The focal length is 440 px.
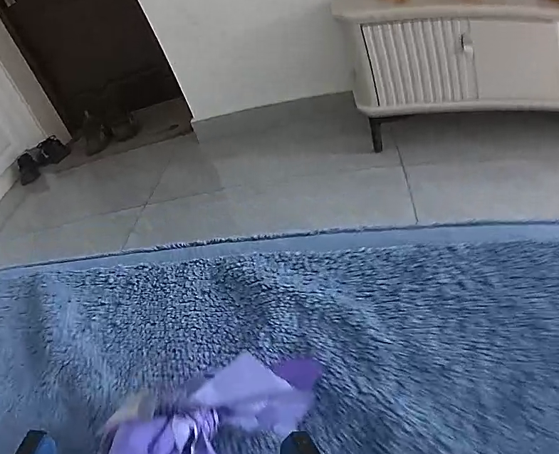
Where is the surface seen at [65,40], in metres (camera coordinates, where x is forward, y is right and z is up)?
(1.991, -1.035, 1.052)

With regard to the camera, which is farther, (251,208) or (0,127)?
(0,127)

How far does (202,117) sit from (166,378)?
1524 millimetres

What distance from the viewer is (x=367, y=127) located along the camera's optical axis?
1.386m

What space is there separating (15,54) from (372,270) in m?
2.462

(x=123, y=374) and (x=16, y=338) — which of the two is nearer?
(x=123, y=374)

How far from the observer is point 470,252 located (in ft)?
0.671

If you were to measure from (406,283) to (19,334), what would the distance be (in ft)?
0.755

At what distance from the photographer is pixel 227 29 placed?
136.1cm

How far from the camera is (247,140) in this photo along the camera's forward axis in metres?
1.531

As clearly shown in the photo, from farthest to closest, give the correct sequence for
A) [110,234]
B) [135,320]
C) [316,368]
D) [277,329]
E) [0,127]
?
[0,127]
[110,234]
[135,320]
[277,329]
[316,368]

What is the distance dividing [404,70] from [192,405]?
3.786ft

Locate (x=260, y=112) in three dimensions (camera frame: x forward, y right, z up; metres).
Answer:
(1.530, -0.052, 0.409)

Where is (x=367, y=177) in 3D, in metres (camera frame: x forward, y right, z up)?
(1.167, 0.238, 0.139)

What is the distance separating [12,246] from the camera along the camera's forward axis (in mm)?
1477

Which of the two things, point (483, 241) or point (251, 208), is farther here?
point (251, 208)

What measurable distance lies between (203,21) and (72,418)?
1421 mm

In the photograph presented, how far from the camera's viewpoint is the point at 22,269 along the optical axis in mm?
295

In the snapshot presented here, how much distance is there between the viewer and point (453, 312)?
17.9cm

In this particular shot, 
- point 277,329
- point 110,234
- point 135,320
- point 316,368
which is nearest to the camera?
point 316,368

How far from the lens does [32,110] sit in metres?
2.072

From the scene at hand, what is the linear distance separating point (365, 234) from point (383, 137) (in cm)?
114.8

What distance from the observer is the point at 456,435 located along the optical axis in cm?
13.6
